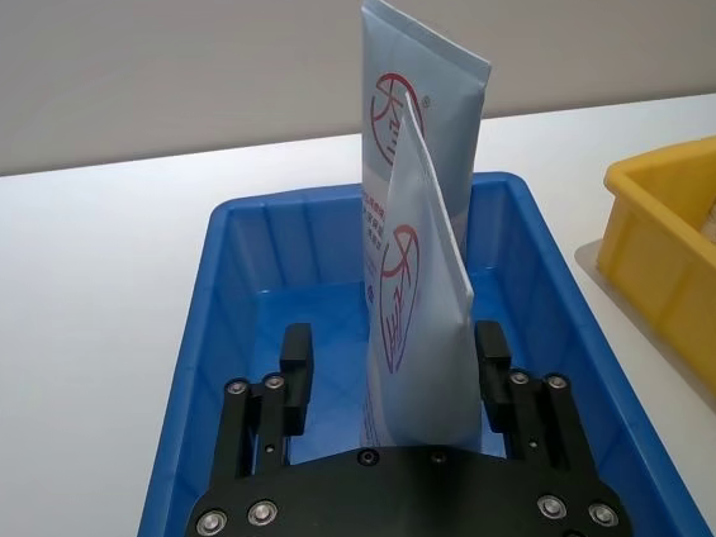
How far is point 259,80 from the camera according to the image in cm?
43.3

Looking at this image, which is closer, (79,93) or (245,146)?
(79,93)

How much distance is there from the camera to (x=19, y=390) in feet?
0.972

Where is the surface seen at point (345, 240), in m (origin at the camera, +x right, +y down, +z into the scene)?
(-0.008, -0.018, 0.322)

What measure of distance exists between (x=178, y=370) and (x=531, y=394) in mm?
155

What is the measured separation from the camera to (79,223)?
1.326 ft

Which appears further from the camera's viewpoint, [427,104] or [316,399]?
[316,399]

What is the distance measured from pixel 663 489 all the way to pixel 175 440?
18.3cm

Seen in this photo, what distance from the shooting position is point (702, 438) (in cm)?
24.6

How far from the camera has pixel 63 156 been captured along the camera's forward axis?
0.445 m

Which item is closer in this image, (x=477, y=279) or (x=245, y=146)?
(x=477, y=279)

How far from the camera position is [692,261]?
24.5 cm

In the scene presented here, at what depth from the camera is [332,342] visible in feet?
1.005

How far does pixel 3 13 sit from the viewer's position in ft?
1.196

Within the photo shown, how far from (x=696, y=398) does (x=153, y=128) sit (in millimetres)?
451

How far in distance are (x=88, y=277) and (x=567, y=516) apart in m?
0.354

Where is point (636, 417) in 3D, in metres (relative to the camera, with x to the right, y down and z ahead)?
(0.108, 0.058, 0.187)
